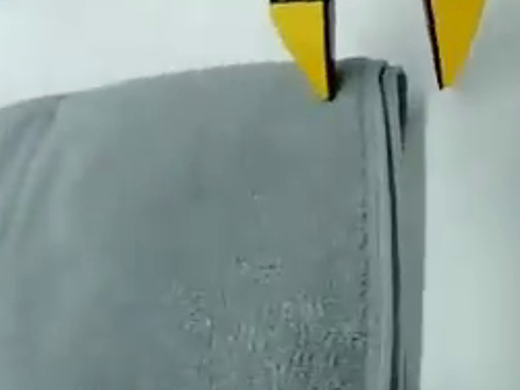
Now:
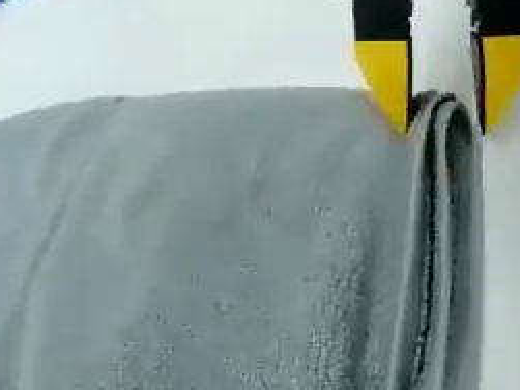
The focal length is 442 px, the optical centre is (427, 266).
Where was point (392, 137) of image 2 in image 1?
[320, 108]
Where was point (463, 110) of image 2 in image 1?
[401, 74]
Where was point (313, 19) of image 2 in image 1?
out of view
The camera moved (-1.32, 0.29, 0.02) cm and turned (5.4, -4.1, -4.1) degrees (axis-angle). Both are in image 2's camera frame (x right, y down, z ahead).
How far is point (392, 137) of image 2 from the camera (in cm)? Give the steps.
Match in image 1: (320, 108)
Lens distortion: too large to triangulate
Depth by eye ≈ 17.9 cm
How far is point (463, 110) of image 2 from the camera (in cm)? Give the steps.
Match in image 1: (401, 74)
Lens distortion: too large to triangulate
Depth by eye ≈ 19.3 cm
